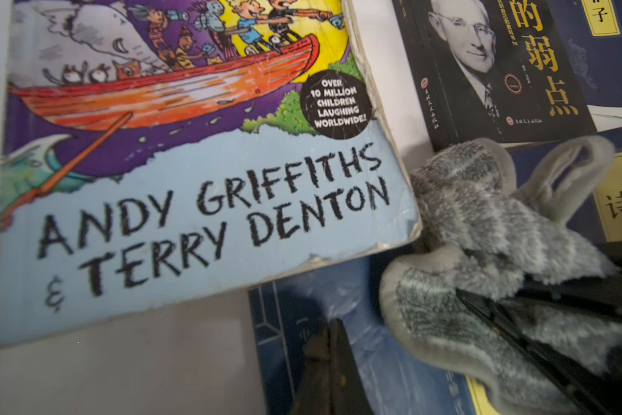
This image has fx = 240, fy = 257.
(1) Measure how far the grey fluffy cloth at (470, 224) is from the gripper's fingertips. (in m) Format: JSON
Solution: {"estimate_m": 0.067}
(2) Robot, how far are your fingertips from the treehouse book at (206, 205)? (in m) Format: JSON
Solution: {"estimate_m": 0.063}
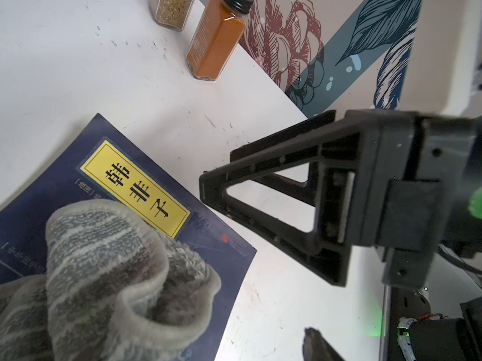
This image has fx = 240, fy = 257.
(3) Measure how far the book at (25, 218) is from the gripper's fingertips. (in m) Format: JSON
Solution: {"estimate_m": 0.151}
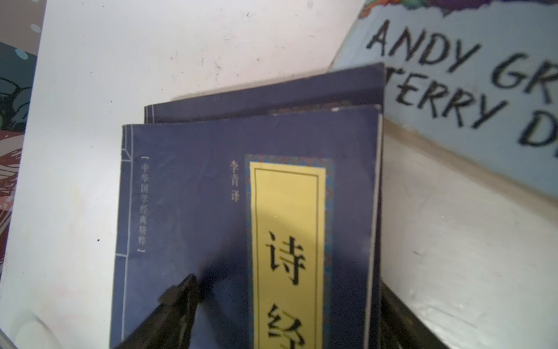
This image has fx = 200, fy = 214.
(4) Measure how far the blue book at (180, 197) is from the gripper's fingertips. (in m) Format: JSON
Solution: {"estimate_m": 0.065}
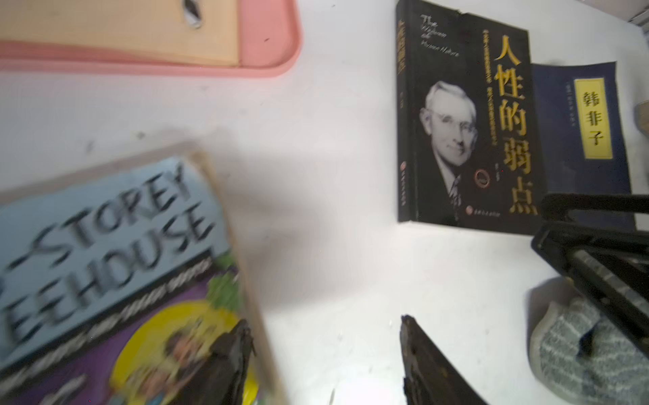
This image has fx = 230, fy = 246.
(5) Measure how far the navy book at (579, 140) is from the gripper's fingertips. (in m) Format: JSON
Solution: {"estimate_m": 0.363}
